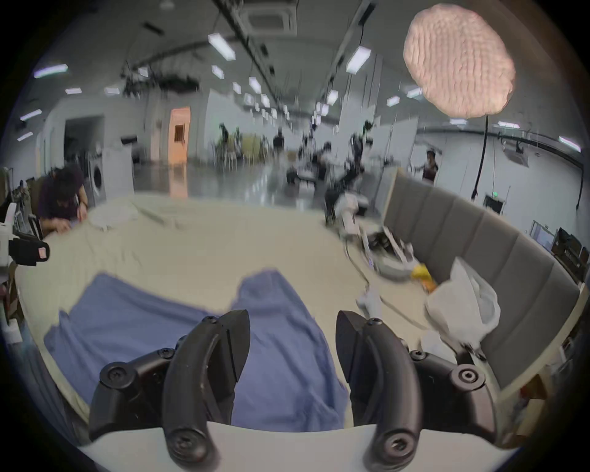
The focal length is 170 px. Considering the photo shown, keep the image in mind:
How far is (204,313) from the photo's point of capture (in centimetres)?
33.0

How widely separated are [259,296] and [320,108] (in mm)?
7577

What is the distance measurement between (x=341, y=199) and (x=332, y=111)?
6.82m

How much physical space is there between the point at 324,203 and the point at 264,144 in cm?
478.4

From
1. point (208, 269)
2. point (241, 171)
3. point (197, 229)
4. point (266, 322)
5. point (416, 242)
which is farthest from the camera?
point (241, 171)

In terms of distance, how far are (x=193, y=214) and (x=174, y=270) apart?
423 mm

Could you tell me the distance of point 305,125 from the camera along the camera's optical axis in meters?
6.15

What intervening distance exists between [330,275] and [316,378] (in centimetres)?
32.6

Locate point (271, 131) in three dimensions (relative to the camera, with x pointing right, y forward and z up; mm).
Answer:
(-959, 6118, 4153)

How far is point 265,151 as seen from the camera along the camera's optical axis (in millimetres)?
6423

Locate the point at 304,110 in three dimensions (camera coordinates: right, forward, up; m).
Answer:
(0.356, 5.857, 5.092)

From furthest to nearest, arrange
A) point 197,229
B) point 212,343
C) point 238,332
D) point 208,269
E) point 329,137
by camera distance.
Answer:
point 329,137 > point 197,229 > point 208,269 > point 238,332 > point 212,343

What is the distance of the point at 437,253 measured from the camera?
571 millimetres

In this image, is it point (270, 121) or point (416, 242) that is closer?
point (416, 242)

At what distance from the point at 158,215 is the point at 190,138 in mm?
6918

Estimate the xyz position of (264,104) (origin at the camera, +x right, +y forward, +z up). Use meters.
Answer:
(-1.225, 5.579, 5.242)

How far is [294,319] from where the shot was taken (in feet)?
1.22

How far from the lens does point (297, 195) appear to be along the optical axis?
3.31 metres

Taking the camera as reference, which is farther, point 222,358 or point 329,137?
point 329,137

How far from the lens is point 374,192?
11.031 ft

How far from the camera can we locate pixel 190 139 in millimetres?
5380

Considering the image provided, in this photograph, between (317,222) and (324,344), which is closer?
(324,344)

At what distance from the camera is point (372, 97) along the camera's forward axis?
167.04 inches
